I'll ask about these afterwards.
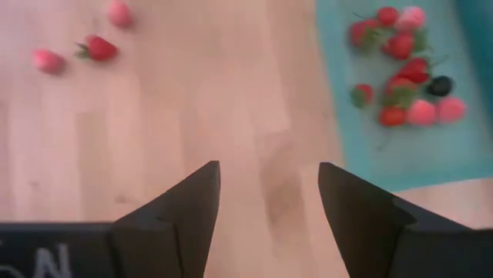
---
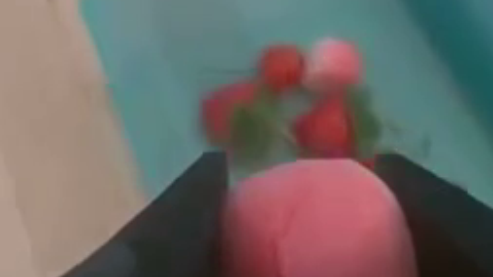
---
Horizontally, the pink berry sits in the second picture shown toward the right.
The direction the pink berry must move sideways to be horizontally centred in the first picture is right.
